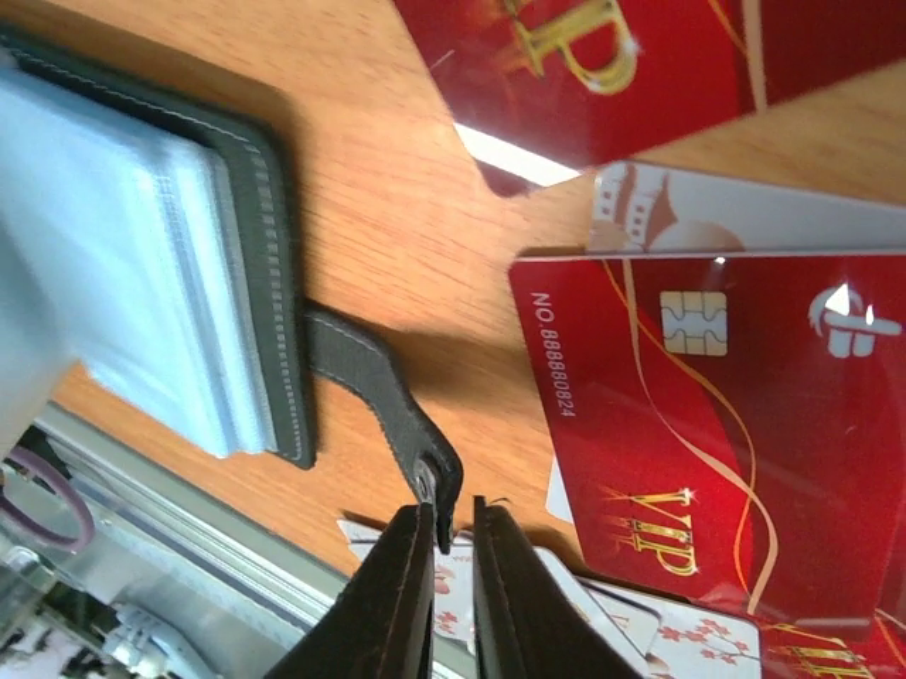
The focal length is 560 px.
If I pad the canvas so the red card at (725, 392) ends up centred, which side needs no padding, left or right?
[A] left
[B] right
A
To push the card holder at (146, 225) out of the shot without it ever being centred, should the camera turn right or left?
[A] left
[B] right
B
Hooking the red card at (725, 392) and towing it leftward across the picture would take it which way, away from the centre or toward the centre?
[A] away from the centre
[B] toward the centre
B
